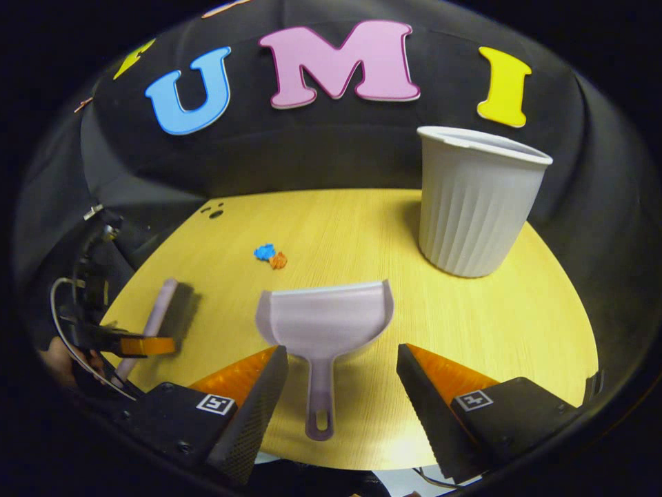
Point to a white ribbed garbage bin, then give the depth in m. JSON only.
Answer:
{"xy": [476, 200], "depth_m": 0.238}

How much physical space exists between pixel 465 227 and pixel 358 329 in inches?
8.77

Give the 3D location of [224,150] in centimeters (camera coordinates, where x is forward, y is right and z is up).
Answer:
(59.3, -35.0, 36.4)

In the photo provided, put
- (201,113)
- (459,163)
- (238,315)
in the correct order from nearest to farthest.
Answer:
1. (459,163)
2. (238,315)
3. (201,113)

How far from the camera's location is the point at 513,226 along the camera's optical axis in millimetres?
240

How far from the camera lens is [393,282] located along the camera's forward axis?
35.0 centimetres

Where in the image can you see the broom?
[154,322]

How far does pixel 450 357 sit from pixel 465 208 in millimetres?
229

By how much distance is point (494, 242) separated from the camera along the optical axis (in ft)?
0.862

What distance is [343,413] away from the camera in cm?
18.6

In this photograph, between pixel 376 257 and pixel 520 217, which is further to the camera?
pixel 376 257

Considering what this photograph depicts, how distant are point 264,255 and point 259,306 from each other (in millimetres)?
139

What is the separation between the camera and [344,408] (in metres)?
0.192

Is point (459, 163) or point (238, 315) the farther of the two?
point (238, 315)

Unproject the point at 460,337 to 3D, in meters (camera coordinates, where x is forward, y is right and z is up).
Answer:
(0.244, 0.178, -0.139)

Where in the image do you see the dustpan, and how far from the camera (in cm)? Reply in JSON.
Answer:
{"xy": [325, 325], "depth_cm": 29.4}

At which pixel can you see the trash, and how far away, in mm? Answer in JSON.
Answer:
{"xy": [269, 252], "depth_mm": 429}

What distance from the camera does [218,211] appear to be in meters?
0.696

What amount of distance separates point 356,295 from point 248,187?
598 mm

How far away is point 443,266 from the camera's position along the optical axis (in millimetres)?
338

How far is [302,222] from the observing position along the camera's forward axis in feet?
1.788
